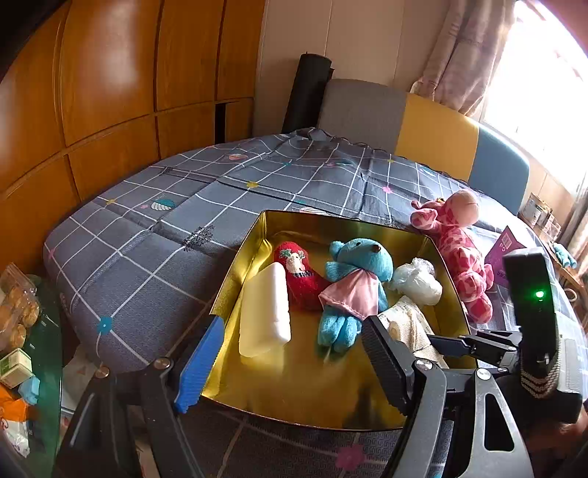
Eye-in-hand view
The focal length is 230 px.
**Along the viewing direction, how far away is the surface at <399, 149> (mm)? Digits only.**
822

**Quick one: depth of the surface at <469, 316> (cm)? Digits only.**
26.4

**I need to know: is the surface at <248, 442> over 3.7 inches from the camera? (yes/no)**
yes

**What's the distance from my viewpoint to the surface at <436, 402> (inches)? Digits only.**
2.0

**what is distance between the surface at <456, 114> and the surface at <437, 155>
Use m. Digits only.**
0.249

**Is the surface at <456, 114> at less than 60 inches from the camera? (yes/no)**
yes

